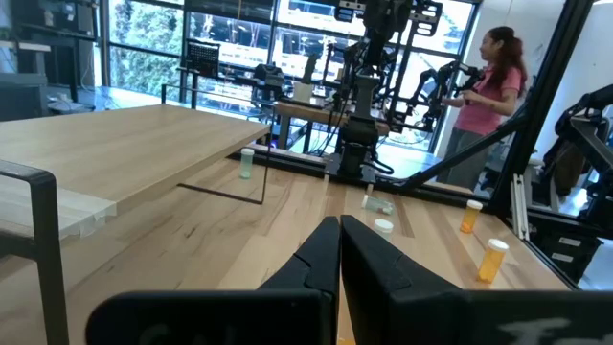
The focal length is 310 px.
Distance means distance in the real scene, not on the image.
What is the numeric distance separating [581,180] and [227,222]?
251.7 cm

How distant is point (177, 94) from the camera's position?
4168 mm

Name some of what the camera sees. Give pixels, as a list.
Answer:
- person (488, 86)

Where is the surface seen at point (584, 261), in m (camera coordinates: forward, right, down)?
(0.732, 0.656, 0.204)

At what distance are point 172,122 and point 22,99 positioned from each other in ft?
11.00

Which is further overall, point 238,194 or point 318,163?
point 318,163

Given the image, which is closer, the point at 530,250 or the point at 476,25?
the point at 530,250

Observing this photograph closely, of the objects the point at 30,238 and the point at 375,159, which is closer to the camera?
the point at 30,238

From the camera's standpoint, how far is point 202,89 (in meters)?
4.06

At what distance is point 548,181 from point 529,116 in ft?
6.21

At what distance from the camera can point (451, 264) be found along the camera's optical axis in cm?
48.9

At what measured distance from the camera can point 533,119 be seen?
2.184ft

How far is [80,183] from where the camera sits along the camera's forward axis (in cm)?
20.4

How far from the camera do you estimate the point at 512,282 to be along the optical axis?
0.47 meters

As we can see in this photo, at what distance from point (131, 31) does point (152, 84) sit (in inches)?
27.97

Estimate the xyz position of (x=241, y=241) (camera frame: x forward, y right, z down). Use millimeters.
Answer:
(445, -97, 95)

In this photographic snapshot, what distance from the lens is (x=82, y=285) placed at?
1.028 feet

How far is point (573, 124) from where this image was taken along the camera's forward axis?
87.9 centimetres
